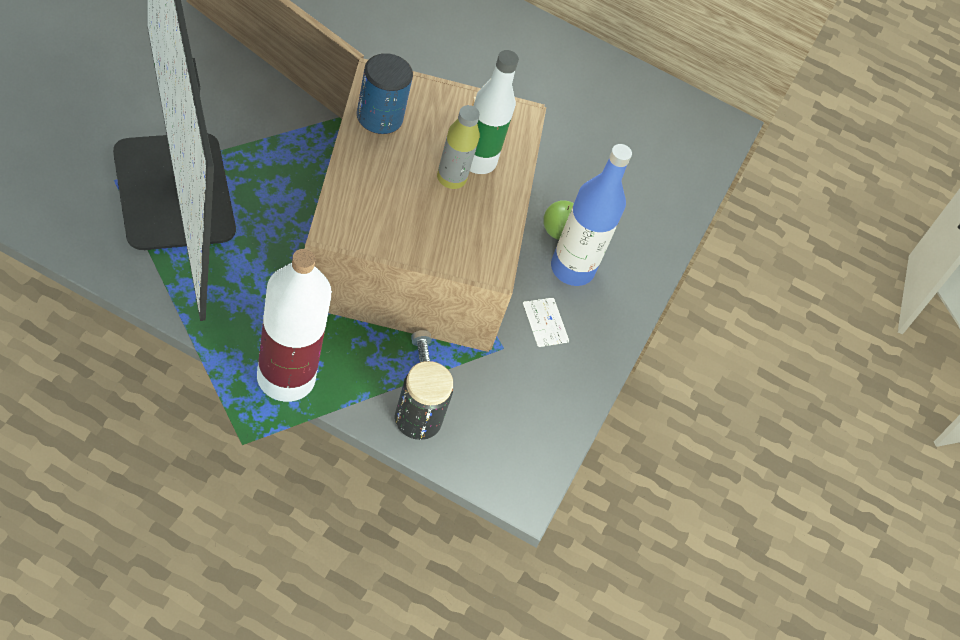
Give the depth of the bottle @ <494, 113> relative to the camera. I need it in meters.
2.12 meters.
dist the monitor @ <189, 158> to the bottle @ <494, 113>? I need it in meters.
0.45 meters.
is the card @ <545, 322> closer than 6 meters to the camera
Yes.
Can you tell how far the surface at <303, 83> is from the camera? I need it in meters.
2.45 meters.
